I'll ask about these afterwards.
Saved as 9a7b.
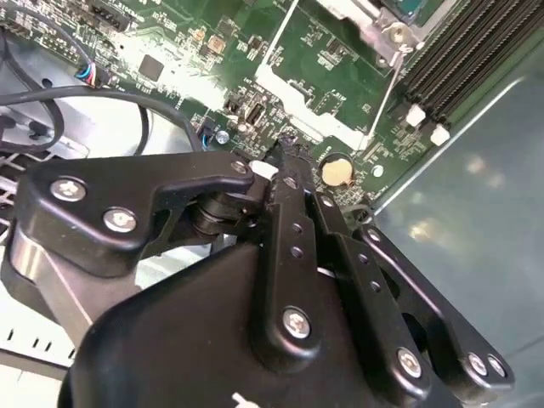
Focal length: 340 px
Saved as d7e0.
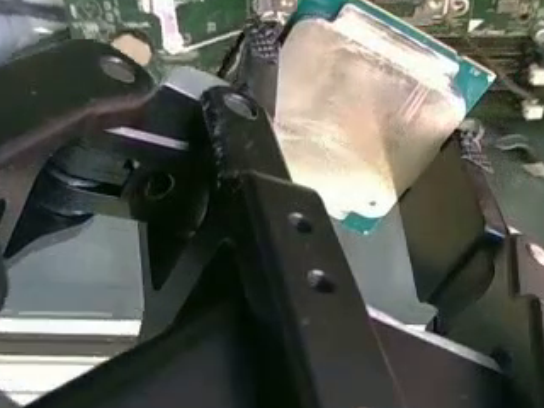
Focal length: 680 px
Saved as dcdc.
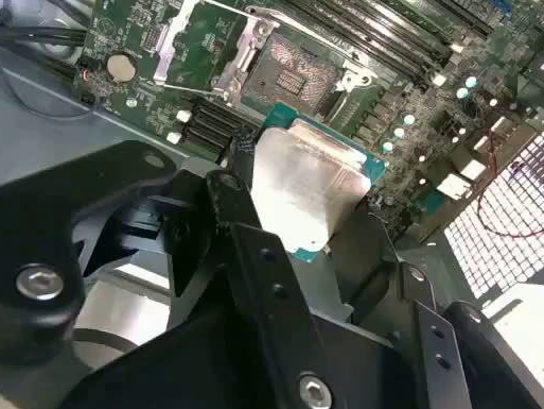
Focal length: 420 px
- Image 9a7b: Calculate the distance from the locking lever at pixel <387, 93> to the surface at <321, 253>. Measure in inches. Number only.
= 4.7
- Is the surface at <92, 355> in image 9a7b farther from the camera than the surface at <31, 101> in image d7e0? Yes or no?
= no
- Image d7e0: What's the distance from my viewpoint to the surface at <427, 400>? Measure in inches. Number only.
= 3.1
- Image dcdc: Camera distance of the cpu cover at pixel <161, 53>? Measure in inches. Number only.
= 11.5
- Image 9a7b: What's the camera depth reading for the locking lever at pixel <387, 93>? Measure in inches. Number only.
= 7.4
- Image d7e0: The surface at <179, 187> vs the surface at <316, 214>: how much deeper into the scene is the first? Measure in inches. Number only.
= 0.8
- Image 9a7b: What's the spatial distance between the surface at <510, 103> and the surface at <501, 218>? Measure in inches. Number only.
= 2.7
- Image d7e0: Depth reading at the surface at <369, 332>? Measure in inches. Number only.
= 3.0
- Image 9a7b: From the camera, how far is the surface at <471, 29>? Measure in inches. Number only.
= 6.7
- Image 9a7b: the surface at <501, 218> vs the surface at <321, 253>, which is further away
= surface at <501, 218>
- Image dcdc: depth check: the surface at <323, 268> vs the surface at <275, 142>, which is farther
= surface at <323, 268>
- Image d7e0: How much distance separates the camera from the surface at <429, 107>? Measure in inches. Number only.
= 5.6
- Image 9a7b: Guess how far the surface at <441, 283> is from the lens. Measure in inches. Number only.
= 6.5
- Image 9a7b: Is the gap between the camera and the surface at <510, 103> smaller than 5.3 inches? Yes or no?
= no
